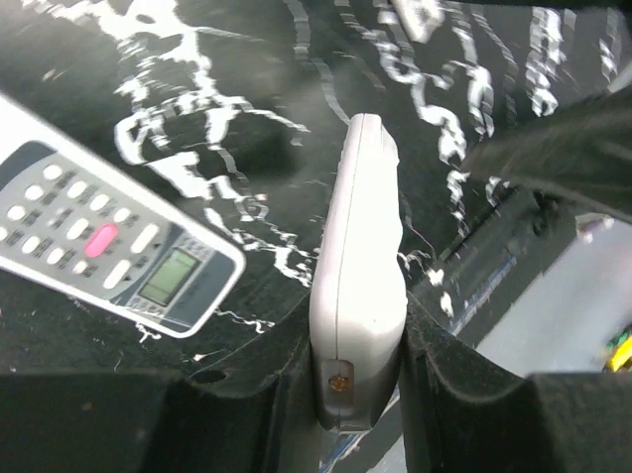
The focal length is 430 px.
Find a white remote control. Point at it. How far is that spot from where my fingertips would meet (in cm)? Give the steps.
Where the fingertips would meet: at (361, 293), depth ≈ 14.9 cm
White remote control: at (59, 220), depth ≈ 16.6 cm
Ahead = object depth - fingertip depth = 16.6 - 14.9 = 1.7 cm
Right of the fingertips ≈ -11.8 cm
Down from the fingertips ≈ -2.6 cm
Distance = sqrt(ahead^2 + right^2 + down^2) = sqrt(1.7^2 + (-11.8)^2 + (-2.6)^2) = 12.2 cm
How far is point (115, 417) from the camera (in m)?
0.032
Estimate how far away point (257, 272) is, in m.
0.247
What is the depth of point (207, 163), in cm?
20.9
